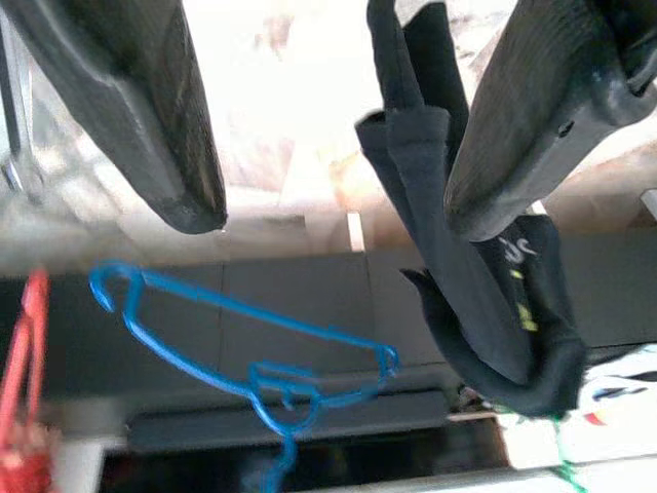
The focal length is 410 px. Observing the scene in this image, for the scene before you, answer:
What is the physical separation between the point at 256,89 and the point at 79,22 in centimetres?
95.9

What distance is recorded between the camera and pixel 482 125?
7.9cm

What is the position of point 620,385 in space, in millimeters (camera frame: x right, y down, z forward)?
(717, 339, 1005)

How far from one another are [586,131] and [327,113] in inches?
39.50

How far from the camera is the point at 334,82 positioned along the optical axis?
0.948 meters

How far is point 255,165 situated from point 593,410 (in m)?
1.141

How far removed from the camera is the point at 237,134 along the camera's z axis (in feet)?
3.421

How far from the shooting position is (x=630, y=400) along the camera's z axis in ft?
3.478

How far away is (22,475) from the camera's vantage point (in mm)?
936

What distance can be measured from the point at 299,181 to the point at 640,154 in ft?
3.389

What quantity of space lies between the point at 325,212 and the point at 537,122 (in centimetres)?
126.8

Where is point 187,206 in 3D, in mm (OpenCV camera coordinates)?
(-29, -8, 83)

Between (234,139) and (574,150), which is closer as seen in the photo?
(574,150)

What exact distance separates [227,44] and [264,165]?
342 millimetres

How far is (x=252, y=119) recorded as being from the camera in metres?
1.011

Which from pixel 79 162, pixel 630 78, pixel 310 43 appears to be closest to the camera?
pixel 630 78

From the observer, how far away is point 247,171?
3.777ft

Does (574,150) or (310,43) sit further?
(310,43)

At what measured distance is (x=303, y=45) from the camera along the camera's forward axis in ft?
2.874

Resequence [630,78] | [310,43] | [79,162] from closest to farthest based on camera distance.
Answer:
[630,78] → [310,43] → [79,162]

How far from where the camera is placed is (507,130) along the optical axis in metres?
0.071

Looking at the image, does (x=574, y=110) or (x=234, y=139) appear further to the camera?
(x=234, y=139)

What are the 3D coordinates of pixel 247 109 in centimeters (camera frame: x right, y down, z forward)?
(-19.6, -33.4, 98.6)
